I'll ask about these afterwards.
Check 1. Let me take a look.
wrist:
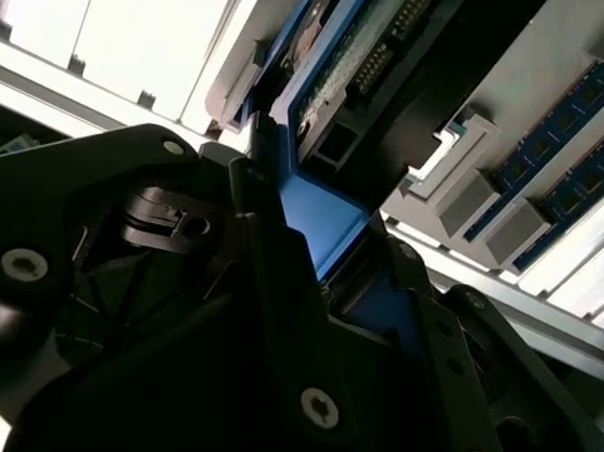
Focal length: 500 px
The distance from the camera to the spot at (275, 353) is 7 cm.
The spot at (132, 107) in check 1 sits 26 cm from the camera.
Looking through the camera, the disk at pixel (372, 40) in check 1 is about 12 cm away.
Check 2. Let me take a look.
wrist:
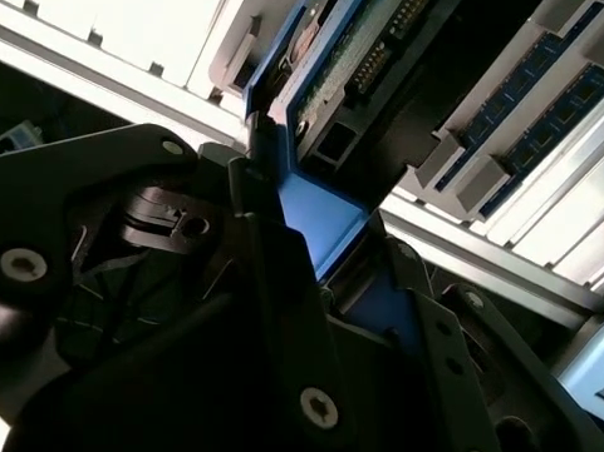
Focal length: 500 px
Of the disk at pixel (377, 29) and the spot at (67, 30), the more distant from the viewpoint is the spot at (67, 30).
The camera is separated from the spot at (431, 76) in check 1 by 11 cm.
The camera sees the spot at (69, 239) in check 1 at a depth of 8 cm.
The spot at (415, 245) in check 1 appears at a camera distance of 32 cm.
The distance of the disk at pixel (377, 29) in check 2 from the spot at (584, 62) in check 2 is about 24 cm.
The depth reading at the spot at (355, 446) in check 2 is 7 cm.
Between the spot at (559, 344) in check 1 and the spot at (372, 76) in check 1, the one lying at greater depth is the spot at (559, 344) in check 1.
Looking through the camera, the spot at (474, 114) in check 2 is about 31 cm away.
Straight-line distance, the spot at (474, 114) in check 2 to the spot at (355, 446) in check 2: 28 cm.
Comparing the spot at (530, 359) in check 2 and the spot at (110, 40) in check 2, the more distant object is the spot at (110, 40) in check 2.
